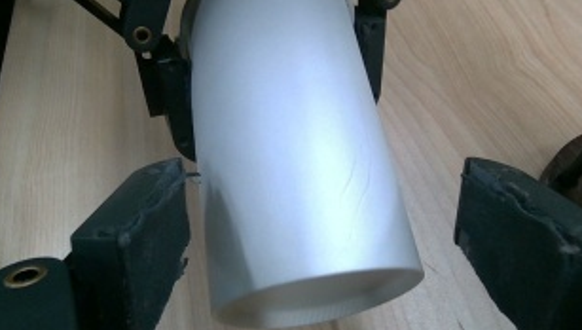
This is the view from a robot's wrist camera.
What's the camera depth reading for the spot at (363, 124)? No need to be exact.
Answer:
104 mm
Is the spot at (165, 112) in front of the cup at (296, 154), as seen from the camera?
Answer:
no
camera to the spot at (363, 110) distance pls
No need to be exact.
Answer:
106 mm
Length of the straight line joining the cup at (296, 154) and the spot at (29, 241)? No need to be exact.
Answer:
168 mm
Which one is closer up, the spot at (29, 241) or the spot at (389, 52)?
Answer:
the spot at (29, 241)
